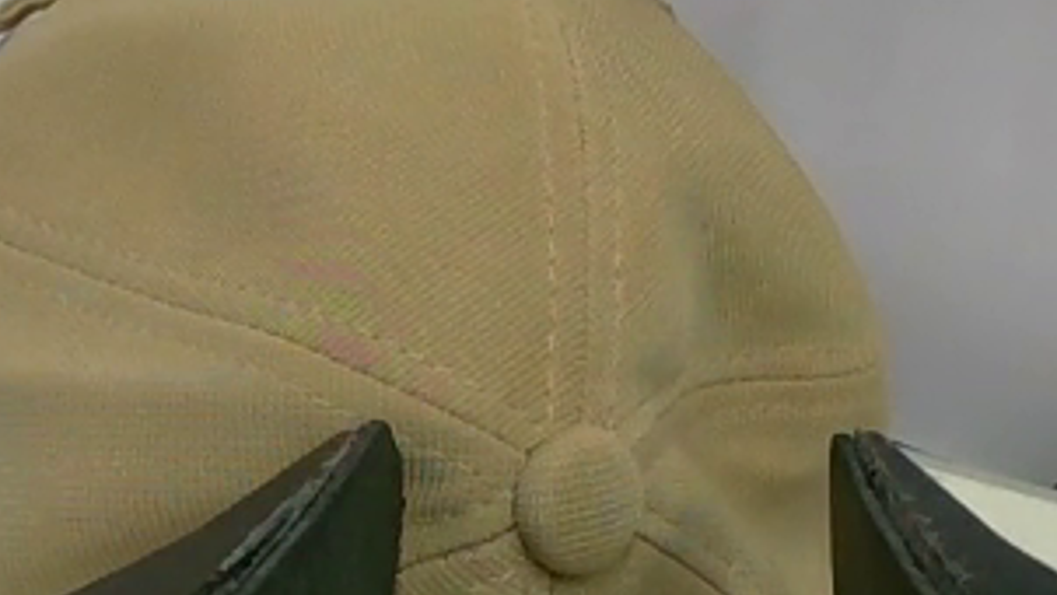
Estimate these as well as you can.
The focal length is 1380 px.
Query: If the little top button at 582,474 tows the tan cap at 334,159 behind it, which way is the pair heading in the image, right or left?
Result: right
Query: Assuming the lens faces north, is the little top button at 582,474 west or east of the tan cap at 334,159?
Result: east
